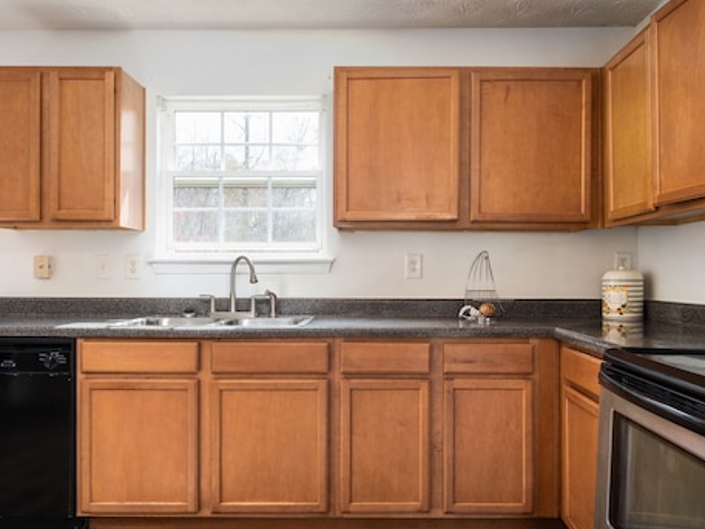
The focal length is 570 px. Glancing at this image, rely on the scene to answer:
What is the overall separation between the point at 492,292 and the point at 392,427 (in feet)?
3.15

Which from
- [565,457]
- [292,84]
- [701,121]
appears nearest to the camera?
[701,121]

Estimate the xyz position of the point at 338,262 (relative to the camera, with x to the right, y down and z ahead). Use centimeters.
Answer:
(-7, -1, 302)

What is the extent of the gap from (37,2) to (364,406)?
246cm

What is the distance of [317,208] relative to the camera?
3.10 m

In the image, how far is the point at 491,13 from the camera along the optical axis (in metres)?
2.78

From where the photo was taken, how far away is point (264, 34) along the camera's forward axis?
119 inches

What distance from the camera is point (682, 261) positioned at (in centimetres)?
254

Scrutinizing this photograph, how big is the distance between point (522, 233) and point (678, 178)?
105cm

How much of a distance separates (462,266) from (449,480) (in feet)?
3.55

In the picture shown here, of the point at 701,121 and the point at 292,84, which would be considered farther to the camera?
the point at 292,84

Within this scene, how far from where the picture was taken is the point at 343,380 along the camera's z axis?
241cm

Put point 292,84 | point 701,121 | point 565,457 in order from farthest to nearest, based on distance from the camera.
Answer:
1. point 292,84
2. point 565,457
3. point 701,121

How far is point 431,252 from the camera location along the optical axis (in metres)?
2.99

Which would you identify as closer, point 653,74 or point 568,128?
point 653,74

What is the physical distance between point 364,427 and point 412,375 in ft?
0.97

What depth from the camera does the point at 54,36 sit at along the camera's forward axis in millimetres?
3078

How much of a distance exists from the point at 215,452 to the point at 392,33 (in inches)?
87.9

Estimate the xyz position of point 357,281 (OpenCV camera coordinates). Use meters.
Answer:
(0.03, 0.09, 3.01)

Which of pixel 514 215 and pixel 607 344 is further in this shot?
pixel 514 215

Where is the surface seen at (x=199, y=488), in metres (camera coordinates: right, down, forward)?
(-0.64, 0.93, 2.44)

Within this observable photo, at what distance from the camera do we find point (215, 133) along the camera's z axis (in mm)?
3135

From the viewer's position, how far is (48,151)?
273 cm
